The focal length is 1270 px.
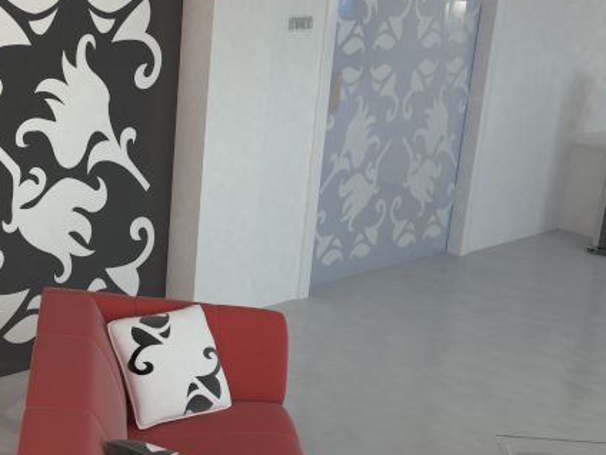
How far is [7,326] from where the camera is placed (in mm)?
5563

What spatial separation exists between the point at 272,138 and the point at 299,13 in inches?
24.8

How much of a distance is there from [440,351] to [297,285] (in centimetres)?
97

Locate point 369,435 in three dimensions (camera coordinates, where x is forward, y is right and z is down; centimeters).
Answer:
(540, 28, 88)

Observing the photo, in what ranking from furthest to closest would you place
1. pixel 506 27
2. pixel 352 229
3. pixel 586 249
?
pixel 586 249 > pixel 506 27 > pixel 352 229

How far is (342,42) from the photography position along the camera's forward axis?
696 centimetres

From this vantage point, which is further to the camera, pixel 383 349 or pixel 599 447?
pixel 383 349

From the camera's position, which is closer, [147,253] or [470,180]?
[147,253]

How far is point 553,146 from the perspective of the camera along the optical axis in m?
8.71

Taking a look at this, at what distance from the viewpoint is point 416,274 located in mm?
7715

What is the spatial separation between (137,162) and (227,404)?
1.74 metres

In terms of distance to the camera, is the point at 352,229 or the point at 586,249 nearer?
the point at 352,229

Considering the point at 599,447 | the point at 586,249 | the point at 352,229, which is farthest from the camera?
the point at 586,249

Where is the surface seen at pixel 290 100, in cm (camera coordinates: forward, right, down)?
(663, -7, -64)

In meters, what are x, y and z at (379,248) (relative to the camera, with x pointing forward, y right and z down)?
(7.69, 0.45, 0.13)

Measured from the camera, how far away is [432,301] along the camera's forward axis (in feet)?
23.8

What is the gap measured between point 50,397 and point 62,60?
85.7 inches

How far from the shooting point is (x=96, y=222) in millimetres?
5818

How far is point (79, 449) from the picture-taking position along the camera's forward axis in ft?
11.0

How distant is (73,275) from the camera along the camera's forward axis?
5.79 m

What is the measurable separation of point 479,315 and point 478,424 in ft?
4.93

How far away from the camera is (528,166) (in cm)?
854

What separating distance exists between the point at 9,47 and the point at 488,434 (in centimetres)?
261
